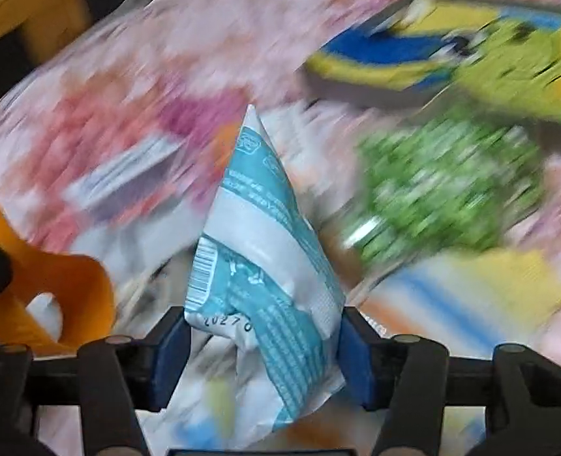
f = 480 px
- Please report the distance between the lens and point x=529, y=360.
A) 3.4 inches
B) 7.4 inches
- A)
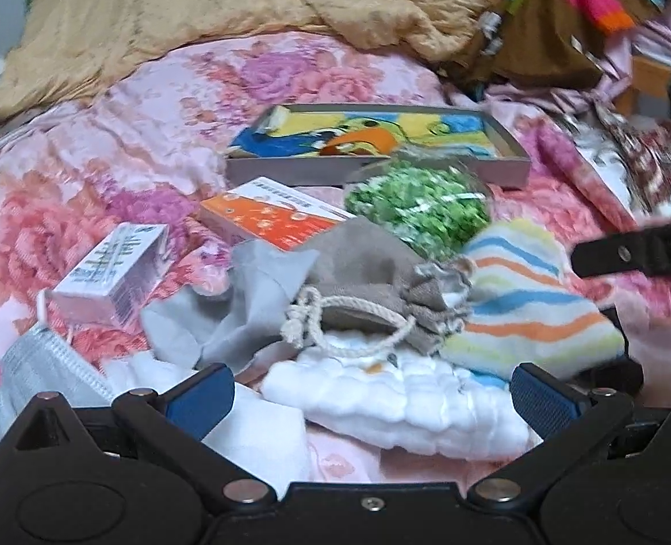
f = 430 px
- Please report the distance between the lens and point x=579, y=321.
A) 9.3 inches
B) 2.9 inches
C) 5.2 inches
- A)
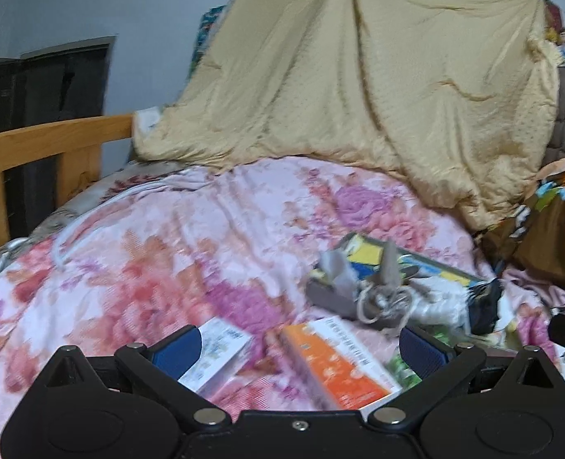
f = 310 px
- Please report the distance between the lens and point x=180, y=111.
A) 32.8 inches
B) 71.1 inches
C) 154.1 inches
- A)
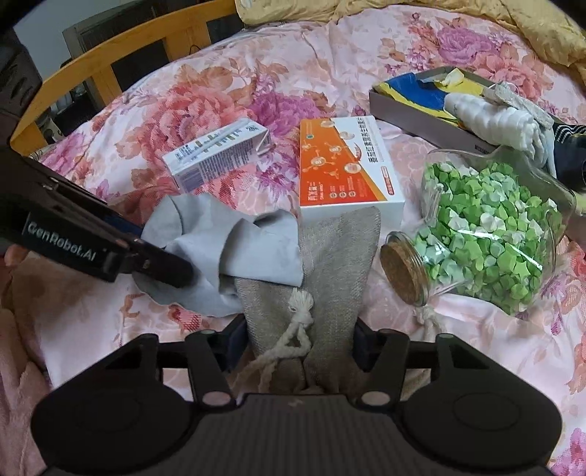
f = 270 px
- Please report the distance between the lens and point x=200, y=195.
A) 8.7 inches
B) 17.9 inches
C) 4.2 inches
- A)
